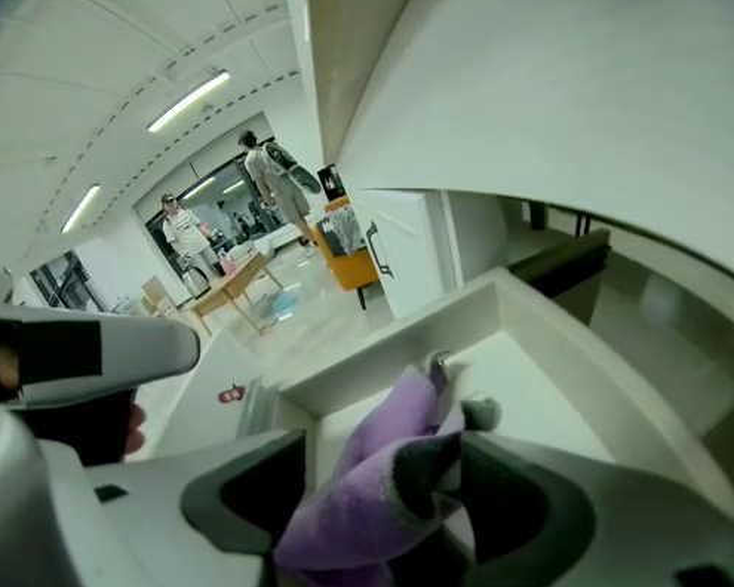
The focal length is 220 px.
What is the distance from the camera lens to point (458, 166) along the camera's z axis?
3.71 inches

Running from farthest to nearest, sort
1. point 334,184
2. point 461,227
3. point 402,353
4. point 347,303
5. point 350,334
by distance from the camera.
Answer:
point 334,184 → point 347,303 → point 350,334 → point 402,353 → point 461,227

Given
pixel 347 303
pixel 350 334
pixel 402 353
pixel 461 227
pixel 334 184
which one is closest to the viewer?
pixel 461 227

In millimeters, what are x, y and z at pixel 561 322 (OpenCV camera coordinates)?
(114, 14, 105)

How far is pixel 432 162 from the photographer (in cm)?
11.6

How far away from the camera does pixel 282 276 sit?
8.581ft

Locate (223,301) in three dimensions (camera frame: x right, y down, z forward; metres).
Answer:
(-1.000, 0.038, 1.427)

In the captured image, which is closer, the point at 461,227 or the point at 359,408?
the point at 461,227

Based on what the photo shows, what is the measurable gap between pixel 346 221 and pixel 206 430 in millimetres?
1029

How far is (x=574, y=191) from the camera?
0.146ft

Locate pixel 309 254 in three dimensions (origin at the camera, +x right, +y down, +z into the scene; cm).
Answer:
(-78.5, -54.0, 302.0)

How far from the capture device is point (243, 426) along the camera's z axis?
0.14 m

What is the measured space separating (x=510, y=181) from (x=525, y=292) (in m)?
0.10

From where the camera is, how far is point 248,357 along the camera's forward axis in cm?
18.9

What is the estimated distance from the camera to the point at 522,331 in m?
0.15

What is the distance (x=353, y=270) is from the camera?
1176mm

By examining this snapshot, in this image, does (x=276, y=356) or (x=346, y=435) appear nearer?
(x=346, y=435)

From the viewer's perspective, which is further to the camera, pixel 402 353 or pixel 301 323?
pixel 301 323

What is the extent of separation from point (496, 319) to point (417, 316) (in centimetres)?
7.2

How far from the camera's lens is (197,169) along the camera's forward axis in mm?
3459

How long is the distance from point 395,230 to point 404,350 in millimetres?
164

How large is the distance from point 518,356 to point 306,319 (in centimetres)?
144.5

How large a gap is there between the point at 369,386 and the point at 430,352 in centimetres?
6.3
